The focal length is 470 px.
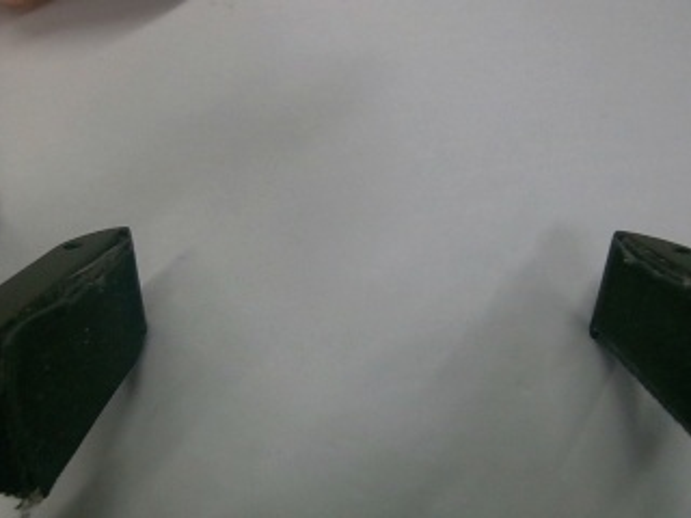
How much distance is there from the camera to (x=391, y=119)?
0.121 m

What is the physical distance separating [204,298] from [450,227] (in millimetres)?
57

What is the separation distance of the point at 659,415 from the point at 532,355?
0.025m

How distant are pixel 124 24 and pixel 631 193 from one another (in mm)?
143

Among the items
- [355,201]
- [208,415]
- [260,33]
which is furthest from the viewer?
[260,33]

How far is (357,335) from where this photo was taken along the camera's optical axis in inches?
3.82

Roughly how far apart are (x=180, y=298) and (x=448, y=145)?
7.4 centimetres

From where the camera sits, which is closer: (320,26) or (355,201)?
(355,201)

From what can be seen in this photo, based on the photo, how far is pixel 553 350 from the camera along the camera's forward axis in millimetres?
98

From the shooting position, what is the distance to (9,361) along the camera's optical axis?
0.052 metres

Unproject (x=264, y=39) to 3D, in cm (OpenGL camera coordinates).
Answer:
(-2.3, 6.2, -13.1)

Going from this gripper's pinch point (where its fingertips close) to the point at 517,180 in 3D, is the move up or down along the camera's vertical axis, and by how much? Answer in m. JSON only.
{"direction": "up", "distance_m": 0.026}

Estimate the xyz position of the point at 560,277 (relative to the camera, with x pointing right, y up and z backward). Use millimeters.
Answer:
(48, -4, -106)

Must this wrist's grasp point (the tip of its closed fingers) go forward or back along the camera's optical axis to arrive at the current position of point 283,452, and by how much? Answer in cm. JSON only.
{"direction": "back", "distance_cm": 2.6}

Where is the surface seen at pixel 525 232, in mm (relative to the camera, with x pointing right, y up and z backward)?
(42, 6, -110)

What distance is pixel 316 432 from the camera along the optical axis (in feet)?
0.290

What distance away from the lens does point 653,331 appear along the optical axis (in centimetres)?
7.5

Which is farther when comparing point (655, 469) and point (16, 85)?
point (16, 85)

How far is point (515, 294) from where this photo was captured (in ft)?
0.338

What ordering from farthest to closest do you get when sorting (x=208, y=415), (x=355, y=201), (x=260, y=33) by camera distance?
(x=260, y=33)
(x=355, y=201)
(x=208, y=415)

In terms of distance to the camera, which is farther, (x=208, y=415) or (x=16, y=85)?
(x=16, y=85)

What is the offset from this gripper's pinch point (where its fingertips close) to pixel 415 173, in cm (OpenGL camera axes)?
(0.9, 2.7, -0.2)

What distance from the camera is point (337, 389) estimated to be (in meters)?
0.092

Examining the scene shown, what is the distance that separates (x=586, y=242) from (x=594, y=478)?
0.166 feet

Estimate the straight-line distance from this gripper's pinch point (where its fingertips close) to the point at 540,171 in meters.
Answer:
0.050

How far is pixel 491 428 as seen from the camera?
91 millimetres

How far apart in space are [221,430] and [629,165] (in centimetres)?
11.6
